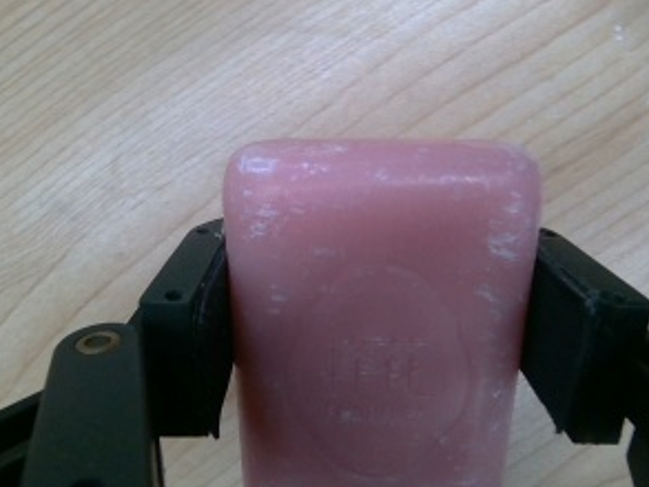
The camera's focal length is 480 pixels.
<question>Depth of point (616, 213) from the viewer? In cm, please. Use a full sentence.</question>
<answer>Measured from the camera, point (616, 213) is 12.8 cm away.</answer>
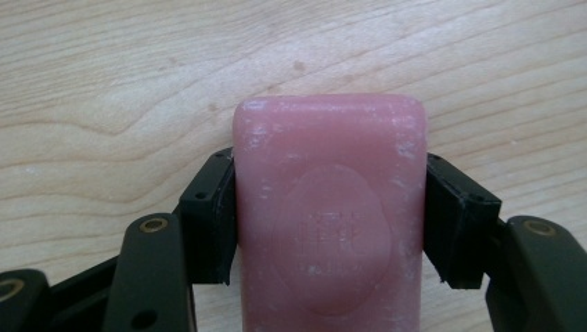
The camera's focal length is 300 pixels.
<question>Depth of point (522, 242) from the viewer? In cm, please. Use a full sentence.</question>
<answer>Measured from the camera, point (522, 242) is 6.2 cm away.</answer>
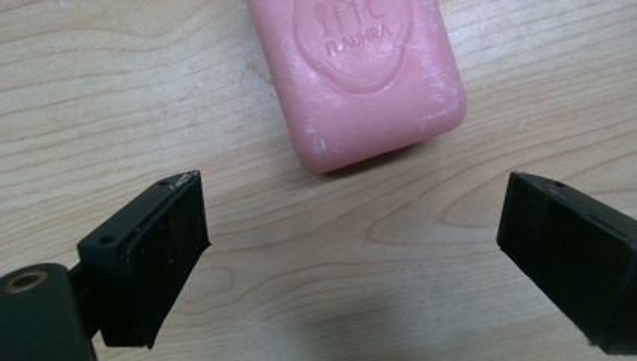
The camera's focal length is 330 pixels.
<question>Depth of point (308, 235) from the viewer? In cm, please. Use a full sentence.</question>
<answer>Measured from the camera, point (308, 235) is 12.4 cm away.</answer>
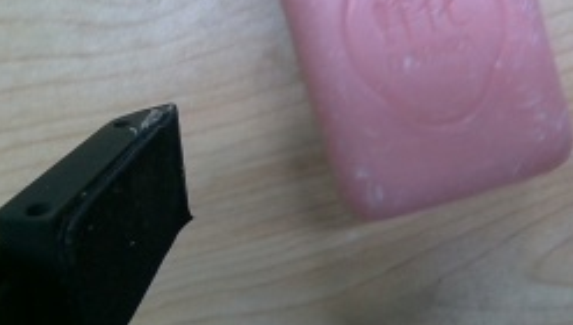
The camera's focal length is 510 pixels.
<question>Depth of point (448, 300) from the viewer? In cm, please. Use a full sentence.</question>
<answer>Measured from the camera, point (448, 300) is 13.4 cm away.</answer>
